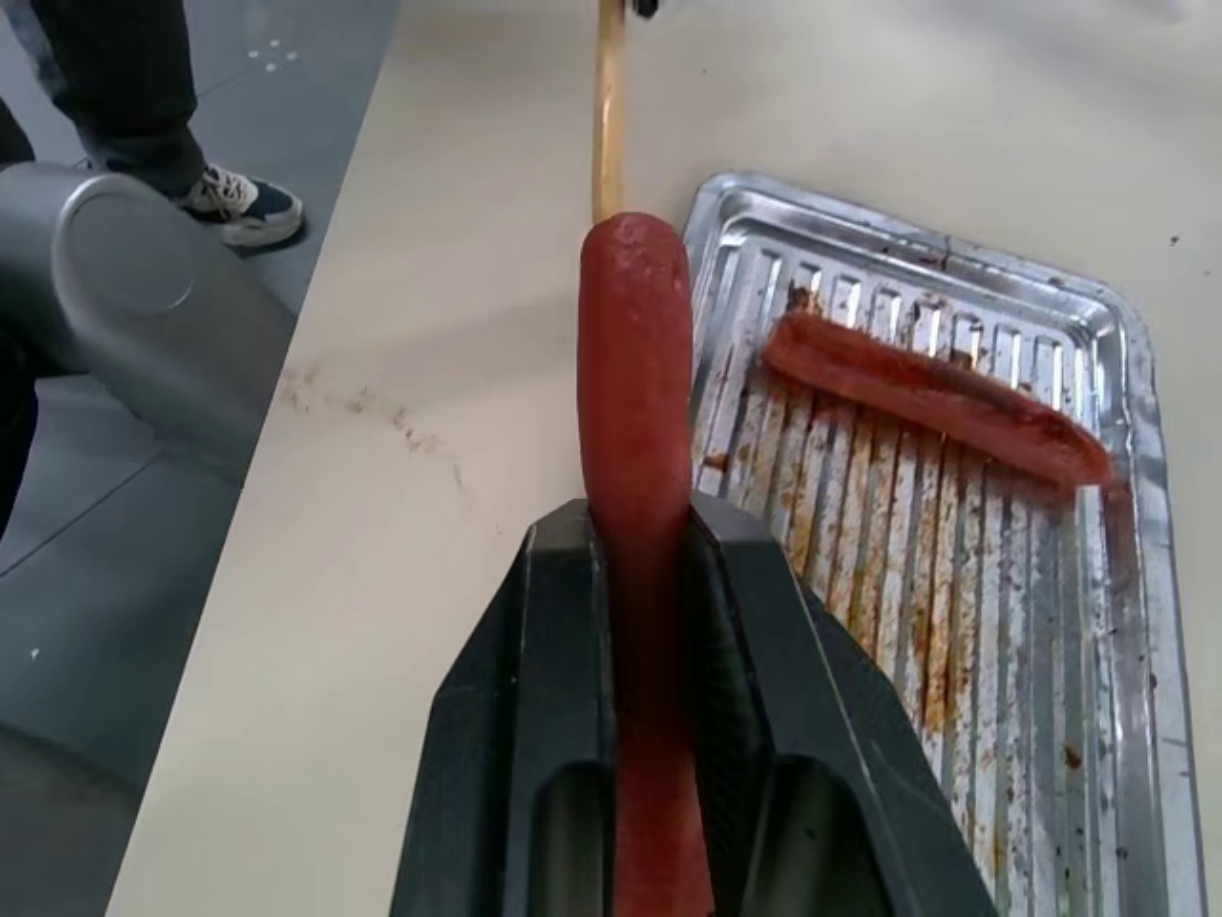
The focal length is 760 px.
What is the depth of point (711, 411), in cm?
20.7
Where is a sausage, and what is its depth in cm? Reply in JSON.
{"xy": [930, 392], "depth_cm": 20.0}
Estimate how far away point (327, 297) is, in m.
0.210
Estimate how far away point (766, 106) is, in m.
0.269
